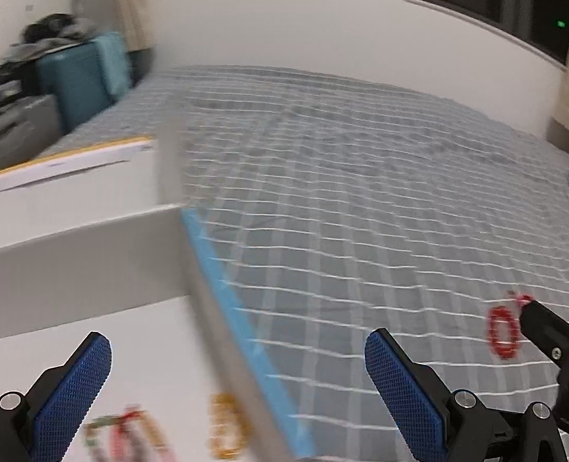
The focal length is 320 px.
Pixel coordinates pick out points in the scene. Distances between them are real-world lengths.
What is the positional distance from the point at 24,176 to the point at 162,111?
1.734ft

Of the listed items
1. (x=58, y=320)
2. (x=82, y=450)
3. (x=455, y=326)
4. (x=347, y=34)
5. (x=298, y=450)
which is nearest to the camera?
(x=298, y=450)

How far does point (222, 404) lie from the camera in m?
0.246

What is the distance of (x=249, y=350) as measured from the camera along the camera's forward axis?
0.175m

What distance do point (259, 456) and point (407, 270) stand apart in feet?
0.985

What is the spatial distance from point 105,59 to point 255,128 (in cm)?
61.0

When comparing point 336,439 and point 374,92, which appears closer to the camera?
point 336,439

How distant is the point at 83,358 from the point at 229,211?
0.405m

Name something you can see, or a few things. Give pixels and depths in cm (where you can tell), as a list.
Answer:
- white cardboard box (43, 272): 23.0 cm
- yellow bead bracelet (225, 429)
- red ring (502, 331)

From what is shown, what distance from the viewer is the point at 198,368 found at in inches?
10.61

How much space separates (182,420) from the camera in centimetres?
22.7

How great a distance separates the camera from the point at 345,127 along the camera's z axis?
0.831m

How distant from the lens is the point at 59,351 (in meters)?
0.250

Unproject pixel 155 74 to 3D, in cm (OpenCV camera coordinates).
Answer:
(-47.3, -61.4, 103.9)

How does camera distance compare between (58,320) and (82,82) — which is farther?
(82,82)

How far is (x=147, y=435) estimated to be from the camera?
0.209m

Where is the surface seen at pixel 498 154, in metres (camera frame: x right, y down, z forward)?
(0.699, -0.251, 0.832)

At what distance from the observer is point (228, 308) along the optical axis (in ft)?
0.646
